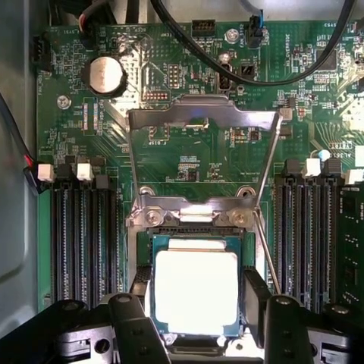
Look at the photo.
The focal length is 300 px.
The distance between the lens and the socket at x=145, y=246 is 16.7 centimeters.
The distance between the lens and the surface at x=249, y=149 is 16.8 centimeters.
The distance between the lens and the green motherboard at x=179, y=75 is 16.8 centimeters.
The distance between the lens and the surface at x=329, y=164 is 14.9 centimeters.
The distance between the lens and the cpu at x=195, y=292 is 14.5 centimeters.
